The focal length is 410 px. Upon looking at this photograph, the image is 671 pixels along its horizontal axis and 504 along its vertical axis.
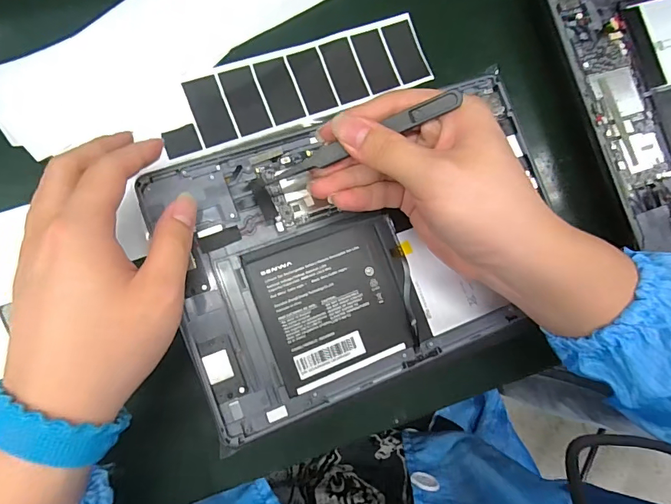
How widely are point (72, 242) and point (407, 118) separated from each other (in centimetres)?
16.7

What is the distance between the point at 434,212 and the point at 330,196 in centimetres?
6.1

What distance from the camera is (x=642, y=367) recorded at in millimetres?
211

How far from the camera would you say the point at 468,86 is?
29.4 cm

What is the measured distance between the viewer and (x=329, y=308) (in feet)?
0.845

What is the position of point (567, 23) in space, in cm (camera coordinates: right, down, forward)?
(18.7, -18.4, 33.3)

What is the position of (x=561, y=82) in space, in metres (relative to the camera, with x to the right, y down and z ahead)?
(0.182, -0.136, 0.334)

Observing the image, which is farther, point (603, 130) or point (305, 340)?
point (603, 130)

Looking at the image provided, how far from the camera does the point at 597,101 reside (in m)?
0.329

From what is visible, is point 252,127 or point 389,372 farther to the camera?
point 252,127

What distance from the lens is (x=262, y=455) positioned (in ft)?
0.956

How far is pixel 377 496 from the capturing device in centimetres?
30.2

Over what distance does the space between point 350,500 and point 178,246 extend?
222 mm

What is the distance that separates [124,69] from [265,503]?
31.5 cm

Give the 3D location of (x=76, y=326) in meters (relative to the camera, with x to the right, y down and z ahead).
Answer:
(-0.109, 0.031, 0.175)

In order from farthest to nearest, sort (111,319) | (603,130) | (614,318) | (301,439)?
(603,130) > (301,439) > (614,318) > (111,319)

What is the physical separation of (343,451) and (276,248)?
233mm

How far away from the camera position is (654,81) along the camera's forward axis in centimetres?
34.1

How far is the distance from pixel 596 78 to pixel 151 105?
1.131 feet

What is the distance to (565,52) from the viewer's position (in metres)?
0.329

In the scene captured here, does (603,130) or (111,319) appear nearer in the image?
(111,319)

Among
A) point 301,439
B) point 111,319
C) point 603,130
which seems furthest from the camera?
point 603,130

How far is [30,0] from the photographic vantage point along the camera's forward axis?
0.978 feet
